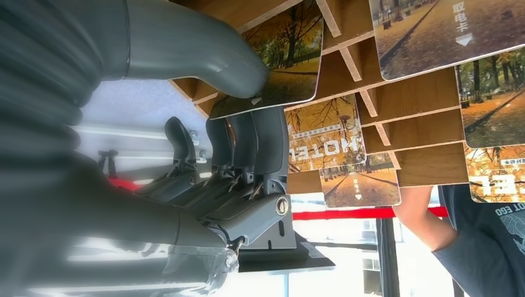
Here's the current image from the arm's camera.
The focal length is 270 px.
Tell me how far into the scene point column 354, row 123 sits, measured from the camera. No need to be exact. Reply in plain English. Point column 354, row 123 sits 124 millimetres from the camera.
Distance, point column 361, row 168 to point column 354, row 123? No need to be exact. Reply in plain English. Between point column 361, row 168 and point column 354, row 123, the distance is 47 millimetres.
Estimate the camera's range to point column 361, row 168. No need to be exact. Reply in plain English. Looking through the camera, point column 361, row 168 is about 160 millimetres away.
